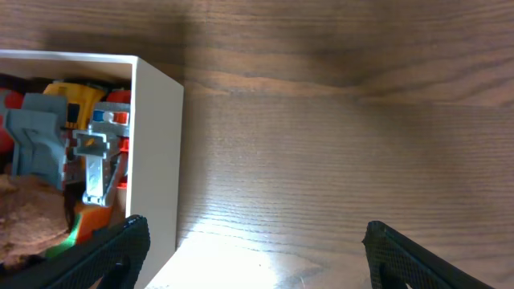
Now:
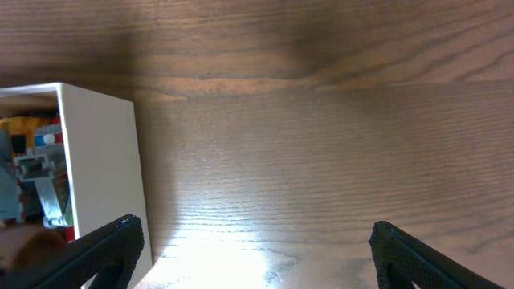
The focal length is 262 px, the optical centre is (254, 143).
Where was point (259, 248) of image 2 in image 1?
[286, 251]
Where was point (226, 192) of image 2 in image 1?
[258, 191]
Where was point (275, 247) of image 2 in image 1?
[301, 252]
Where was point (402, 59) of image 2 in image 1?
[450, 79]
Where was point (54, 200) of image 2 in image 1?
[99, 179]
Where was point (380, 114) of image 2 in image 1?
[421, 131]
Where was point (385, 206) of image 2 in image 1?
[416, 223]
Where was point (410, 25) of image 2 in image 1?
[462, 45]
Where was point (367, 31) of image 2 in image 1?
[417, 47]
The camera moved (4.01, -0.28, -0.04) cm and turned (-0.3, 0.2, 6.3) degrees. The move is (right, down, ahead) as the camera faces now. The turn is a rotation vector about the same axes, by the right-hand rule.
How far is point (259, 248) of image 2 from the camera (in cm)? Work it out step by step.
Match in image 1: (286, 251)
Lens distortion: small
Corrected for the turn = (286, 251) rotated by (0.3, -0.2, -6.3) degrees = (297, 245)
Parallax in x = 297 - 259 = 38 px
Pixels from centre = 297 - 254 = 43 px
Depth = (focal length * move right - pixels from centre * move ahead) / parallax = (262 * 4.01 - 43 * (-0.04)) / 38 = (1050.62 - (-1.72)) / 38 = 1052.34 / 38 = 27.7 cm
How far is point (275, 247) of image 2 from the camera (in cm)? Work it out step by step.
Match in image 1: (301, 252)
Lens distortion: small
Corrected for the turn = (301, 252) rotated by (0.3, -0.2, -6.3) degrees = (312, 245)
Parallax in x = 312 - 275 = 37 px
Pixels from centre = 312 - 254 = 58 px
Depth = (focal length * move right - pixels from centre * move ahead) / parallax = (262 * 4.01 - 58 * (-0.04)) / 37 = (1050.62 - (-2.32)) / 37 = 1052.94 / 37 = 28.5 cm
